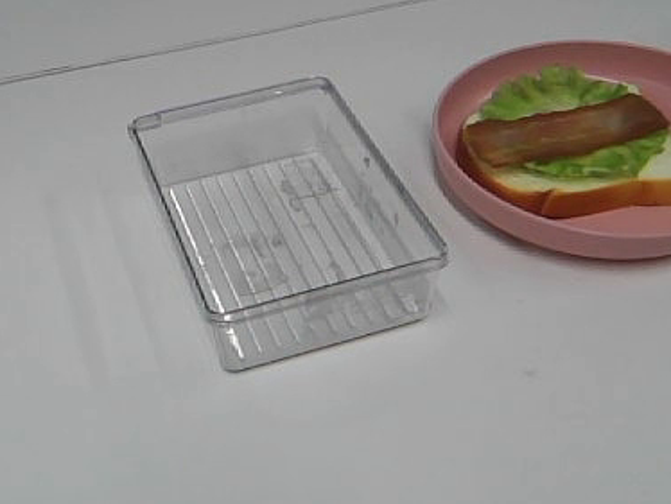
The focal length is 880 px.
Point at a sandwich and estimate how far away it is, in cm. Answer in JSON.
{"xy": [567, 144], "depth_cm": 55.0}
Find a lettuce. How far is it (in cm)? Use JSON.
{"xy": [560, 86], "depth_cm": 59.8}
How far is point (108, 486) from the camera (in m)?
0.43
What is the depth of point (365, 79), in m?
0.66
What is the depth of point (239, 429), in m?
0.45
